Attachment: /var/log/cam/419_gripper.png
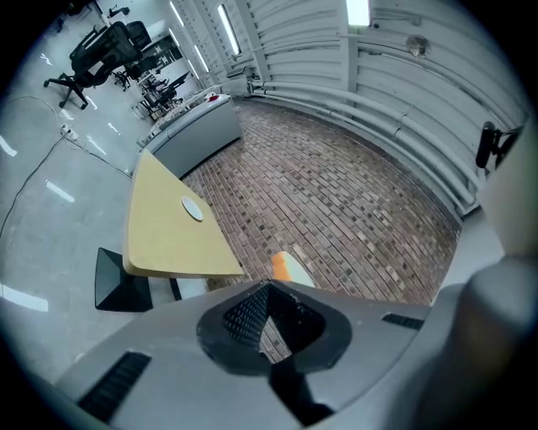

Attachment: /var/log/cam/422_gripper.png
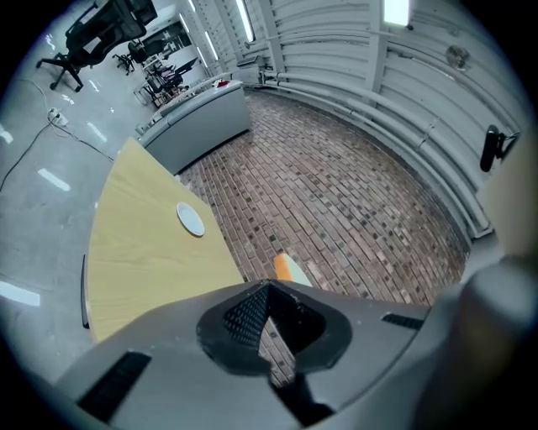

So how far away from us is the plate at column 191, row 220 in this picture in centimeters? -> 47.0
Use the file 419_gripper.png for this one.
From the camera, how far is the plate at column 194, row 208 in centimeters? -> 64.6
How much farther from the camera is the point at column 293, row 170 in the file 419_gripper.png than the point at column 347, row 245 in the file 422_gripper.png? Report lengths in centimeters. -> 44.1
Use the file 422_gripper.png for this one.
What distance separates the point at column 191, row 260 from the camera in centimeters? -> 35.1
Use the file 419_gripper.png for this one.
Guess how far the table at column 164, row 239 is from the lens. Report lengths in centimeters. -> 31.5
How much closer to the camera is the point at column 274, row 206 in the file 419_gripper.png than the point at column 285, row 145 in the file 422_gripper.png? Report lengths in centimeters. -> 17.6
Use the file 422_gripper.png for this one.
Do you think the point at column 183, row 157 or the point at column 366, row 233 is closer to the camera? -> point at column 366, row 233
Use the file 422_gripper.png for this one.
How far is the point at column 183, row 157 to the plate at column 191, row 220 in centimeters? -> 131.4
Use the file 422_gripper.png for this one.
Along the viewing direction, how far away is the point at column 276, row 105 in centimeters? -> 176.2
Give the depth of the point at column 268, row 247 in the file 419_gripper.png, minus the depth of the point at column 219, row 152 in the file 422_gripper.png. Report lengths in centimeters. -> -50.8
